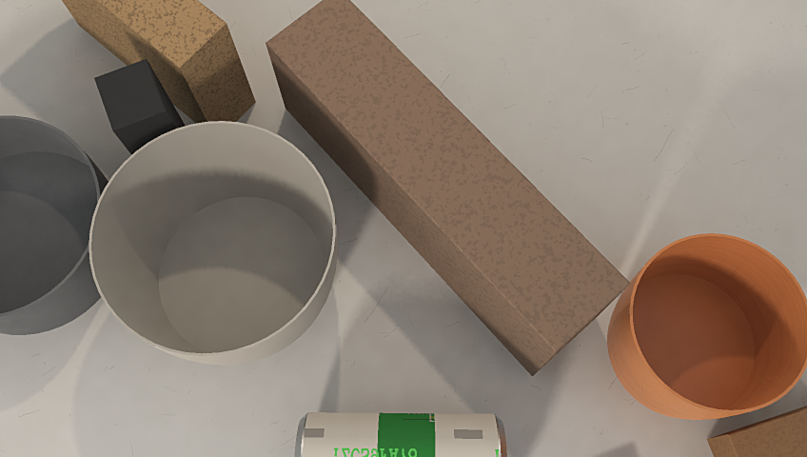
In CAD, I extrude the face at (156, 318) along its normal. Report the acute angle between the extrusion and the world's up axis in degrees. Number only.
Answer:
76
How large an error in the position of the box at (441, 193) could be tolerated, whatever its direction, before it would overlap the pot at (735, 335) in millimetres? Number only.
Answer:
5
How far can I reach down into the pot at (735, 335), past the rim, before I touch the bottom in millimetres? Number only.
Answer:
74
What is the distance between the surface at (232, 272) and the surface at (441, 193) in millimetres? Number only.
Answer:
168
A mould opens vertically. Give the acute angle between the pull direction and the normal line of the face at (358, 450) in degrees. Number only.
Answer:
15
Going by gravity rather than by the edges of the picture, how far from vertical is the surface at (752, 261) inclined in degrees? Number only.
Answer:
1
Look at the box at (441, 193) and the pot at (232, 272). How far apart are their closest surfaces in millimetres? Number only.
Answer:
30
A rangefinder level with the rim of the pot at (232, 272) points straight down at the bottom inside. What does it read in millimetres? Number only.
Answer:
94
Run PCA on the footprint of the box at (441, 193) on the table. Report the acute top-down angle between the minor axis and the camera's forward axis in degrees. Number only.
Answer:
49
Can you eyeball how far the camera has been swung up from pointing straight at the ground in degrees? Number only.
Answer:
18
